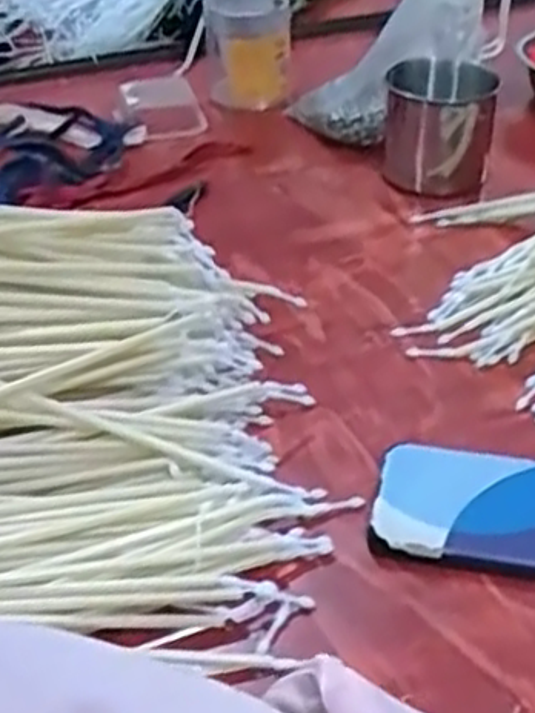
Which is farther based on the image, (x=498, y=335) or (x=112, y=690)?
(x=498, y=335)

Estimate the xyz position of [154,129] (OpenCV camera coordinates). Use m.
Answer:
(-0.104, -0.208, 0.909)

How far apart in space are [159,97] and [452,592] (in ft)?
2.086

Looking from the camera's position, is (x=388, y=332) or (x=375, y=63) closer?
(x=388, y=332)

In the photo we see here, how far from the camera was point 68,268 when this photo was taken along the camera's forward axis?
0.555 meters

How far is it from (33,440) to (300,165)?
0.450 m

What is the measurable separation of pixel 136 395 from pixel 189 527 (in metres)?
0.097

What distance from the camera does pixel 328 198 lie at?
812 mm

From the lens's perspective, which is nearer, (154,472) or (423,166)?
(154,472)

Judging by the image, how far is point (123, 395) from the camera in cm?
53.1

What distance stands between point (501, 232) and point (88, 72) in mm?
512

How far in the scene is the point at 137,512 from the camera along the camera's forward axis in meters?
0.478

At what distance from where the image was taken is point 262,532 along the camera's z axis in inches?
18.99

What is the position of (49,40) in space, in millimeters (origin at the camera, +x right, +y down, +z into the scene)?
(-230, -334, 1055)

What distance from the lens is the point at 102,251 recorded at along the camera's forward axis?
577mm

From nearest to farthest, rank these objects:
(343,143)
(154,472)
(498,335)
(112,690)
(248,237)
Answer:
(112,690)
(154,472)
(498,335)
(248,237)
(343,143)

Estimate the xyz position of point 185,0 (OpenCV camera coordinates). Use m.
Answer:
(-0.092, -0.399, 1.110)

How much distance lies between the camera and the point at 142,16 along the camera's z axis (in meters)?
1.099

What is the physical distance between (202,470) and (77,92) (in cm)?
64.0

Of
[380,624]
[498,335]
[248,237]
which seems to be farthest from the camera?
[248,237]

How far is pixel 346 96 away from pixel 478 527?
49.2 cm

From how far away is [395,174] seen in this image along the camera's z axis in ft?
2.714

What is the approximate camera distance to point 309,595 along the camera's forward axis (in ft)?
1.527
